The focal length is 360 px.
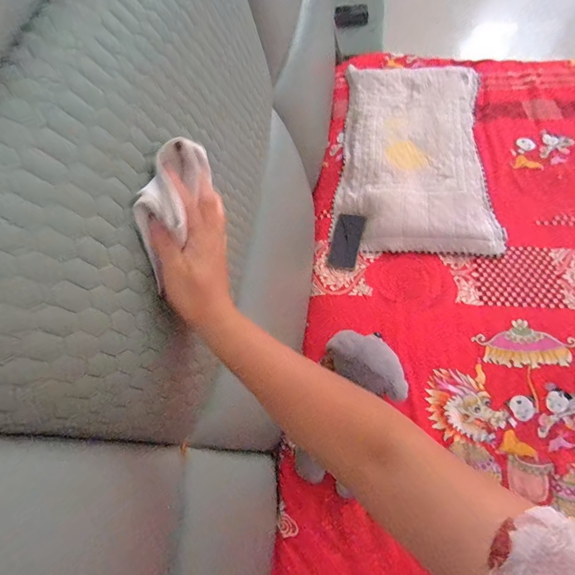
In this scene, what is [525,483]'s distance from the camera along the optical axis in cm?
68.4

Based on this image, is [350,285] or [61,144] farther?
[350,285]

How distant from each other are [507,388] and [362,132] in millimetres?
770

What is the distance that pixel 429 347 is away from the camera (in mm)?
801

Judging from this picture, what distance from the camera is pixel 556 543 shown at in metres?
0.202

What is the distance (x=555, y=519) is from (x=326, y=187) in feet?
2.958

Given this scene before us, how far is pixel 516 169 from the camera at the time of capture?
0.993 metres

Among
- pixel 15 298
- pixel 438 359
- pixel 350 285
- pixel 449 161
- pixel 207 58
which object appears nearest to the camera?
pixel 15 298

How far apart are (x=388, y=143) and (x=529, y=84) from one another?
22.61 inches

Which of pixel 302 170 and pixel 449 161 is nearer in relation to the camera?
pixel 302 170

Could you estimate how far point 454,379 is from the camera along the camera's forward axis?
77.0 cm

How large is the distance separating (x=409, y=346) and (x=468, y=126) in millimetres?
696

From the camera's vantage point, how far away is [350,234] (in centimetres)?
93.3

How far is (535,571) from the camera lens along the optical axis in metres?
0.196

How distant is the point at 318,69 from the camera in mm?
1023

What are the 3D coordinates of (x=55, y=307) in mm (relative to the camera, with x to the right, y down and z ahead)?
(-157, 13, 242)

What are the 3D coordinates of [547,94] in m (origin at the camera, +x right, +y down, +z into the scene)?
(0.814, -0.603, 1.120)

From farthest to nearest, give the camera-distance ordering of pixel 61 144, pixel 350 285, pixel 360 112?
pixel 360 112 > pixel 350 285 > pixel 61 144

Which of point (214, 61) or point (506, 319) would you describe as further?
point (506, 319)

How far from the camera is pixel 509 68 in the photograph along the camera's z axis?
119.8 centimetres

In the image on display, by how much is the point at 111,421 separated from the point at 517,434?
75.7cm

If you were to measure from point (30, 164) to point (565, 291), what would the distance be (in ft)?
3.270

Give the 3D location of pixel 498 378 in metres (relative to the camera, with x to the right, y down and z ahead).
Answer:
(0.449, 0.193, 0.762)
